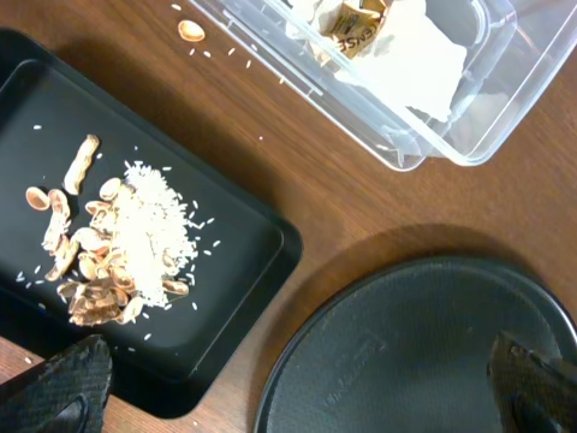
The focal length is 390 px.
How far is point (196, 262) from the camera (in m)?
0.34
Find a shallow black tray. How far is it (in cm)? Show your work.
Location: (10, 90)
Edges: (2, 336), (151, 126)
Size in the image = √((151 − 2)² + (336 − 126)²) = 257 px
Real size ≈ 18.8 cm
Distance = focal length × real size ÷ size in the image = 390 × 18.8 ÷ 257 = 28.5 cm
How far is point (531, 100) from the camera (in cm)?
26.3
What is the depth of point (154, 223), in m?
0.32
